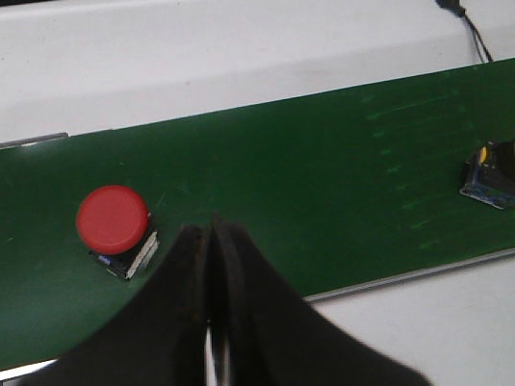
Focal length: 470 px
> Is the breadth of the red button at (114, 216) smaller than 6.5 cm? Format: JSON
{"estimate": true}
